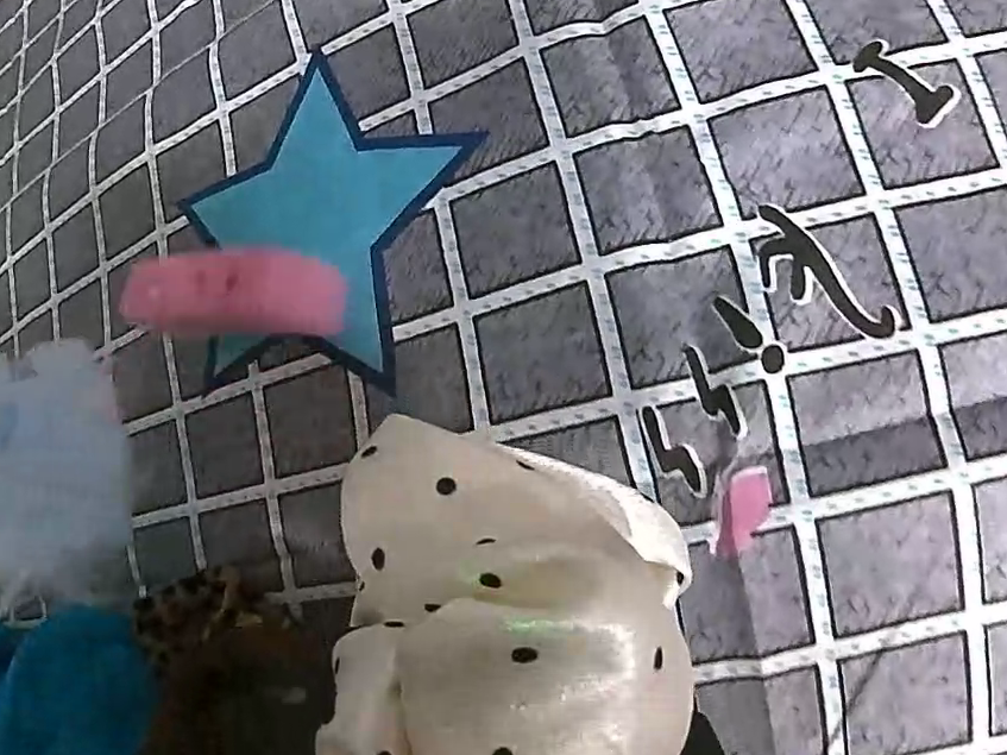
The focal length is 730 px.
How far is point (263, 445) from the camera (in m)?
0.254
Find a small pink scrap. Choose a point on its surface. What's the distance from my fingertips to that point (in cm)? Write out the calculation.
Where the fingertips would meet: at (484, 660), depth ≈ 12.9 cm
Small pink scrap: at (746, 497), depth ≈ 18.4 cm
Forward = object depth − fingertip depth = 18.4 − 12.9 = 5.5 cm
Right of the fingertips ≈ 6.9 cm
Down from the fingertips ≈ -2.6 cm
Straight-line distance = √(forward² + right² + down²) = √(5.5² + 6.9² + (-2.6)²) = 9.2 cm
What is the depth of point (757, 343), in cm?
18.1
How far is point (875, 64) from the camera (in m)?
0.163
